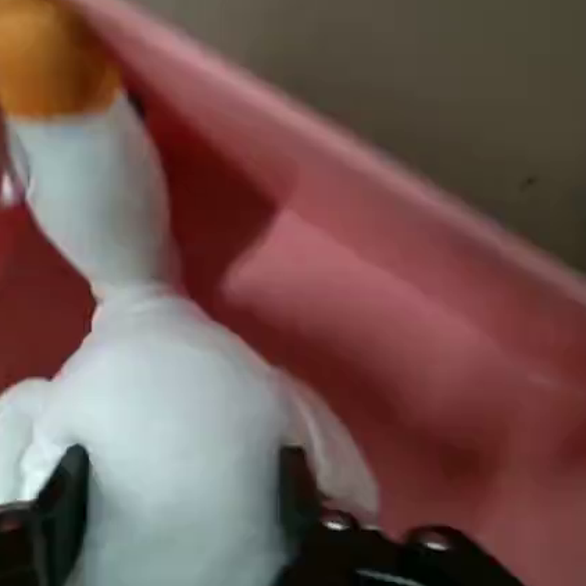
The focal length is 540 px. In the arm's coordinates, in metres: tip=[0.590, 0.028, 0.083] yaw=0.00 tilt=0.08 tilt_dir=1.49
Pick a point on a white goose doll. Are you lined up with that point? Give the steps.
White goose doll: at (140, 428)
Spot straight below the gripper: (188, 467)
Offset right in the picture ≈ -0.011 m
Offset up in the picture ≈ 0.019 m
Picture right, in the arm's axes = (cos(yaw), sin(yaw)) = (cos(0.00), sin(0.00)) = (1.000, 0.000)
Picture up, in the arm's axes = (-sin(yaw), cos(yaw)) = (0.000, 1.000)
Move = offset right * picture right + offset up * picture up = -0.011 * (1.000, 0.000) + 0.019 * (0.000, 1.000) = (-0.011, 0.019) m
Goal = tip + move = (0.590, 0.028) + (-0.011, 0.019) = (0.579, 0.047) m
Length of the move = sqrt((-0.011)^2 + 0.019^2) = 0.022 m
Lined up (within 0.02 m)? 0.022 >= 0.02, so no
